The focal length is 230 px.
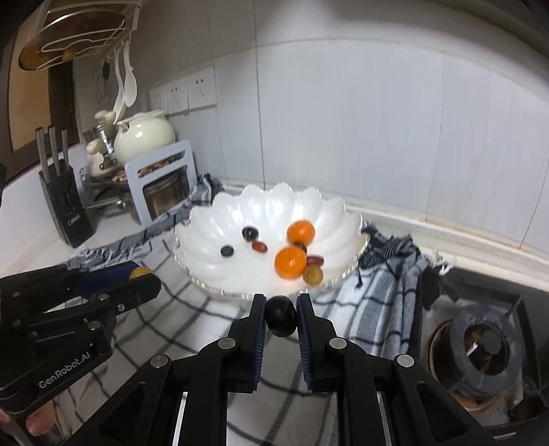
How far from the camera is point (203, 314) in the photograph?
0.880 ft

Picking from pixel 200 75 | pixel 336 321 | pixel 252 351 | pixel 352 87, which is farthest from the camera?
pixel 200 75

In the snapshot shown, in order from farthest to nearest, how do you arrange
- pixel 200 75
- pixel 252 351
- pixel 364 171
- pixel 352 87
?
pixel 200 75, pixel 364 171, pixel 352 87, pixel 252 351

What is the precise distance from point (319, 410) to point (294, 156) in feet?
1.352

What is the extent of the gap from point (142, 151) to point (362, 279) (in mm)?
500

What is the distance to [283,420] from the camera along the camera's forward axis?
149mm

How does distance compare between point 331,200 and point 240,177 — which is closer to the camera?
point 331,200

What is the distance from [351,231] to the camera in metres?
0.336

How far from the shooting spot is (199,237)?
1.169ft

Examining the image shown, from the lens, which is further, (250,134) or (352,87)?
(250,134)

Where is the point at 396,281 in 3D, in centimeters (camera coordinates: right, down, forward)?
(17.5, 8.3, 28.3)

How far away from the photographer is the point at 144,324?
0.248 m

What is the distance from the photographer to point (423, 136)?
0.293m

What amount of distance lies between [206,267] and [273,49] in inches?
15.96

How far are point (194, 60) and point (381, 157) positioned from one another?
0.464 meters

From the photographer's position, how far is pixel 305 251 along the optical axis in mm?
338

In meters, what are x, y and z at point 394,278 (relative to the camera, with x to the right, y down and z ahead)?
(0.175, 0.079, 0.289)

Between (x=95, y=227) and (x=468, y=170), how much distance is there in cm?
90.8

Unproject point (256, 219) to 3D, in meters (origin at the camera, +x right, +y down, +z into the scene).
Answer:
(-0.034, -0.007, 0.427)

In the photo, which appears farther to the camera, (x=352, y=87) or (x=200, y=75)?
(x=200, y=75)

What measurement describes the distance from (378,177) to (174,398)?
41.1cm

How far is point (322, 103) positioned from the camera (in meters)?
0.351

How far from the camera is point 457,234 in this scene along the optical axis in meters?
0.318
